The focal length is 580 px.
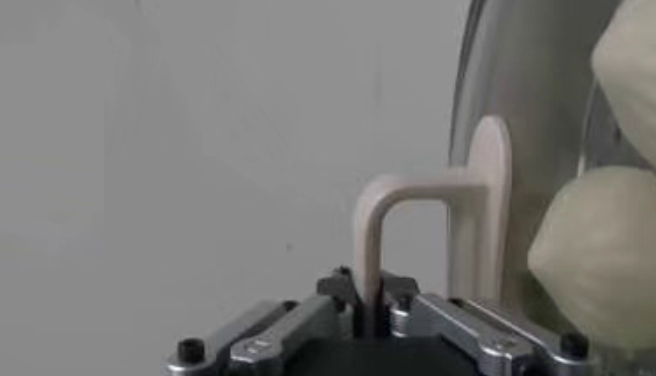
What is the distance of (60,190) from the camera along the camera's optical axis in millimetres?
523

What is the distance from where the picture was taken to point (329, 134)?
52.1cm

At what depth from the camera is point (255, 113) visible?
515mm

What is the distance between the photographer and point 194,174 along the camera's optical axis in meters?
0.522

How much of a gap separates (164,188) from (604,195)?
0.387 m

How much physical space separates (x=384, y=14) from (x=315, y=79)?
0.276 feet

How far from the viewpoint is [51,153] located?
1.701ft

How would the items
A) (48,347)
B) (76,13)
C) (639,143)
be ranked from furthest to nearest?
1. (48,347)
2. (76,13)
3. (639,143)

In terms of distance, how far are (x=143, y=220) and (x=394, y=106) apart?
249 mm

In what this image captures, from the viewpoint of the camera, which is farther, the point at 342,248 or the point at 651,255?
the point at 342,248

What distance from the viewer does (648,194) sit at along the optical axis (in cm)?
23.0

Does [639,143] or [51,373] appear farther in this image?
[51,373]

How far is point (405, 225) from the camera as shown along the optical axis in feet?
1.764

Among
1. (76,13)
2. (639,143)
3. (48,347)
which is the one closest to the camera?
(639,143)

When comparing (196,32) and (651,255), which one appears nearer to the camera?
(651,255)

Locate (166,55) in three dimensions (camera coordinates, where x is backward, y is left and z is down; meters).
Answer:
(-0.505, 0.143, -0.118)

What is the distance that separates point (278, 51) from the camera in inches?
19.99

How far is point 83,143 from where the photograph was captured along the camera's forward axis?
0.517 meters

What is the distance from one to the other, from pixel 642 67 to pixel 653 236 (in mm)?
80

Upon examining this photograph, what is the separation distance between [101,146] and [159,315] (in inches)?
6.39

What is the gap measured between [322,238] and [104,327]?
0.709ft

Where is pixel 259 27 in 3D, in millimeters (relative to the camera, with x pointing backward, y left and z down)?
(-504, 61, -142)

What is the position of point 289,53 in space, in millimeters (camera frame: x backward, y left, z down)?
(-508, 34, -120)
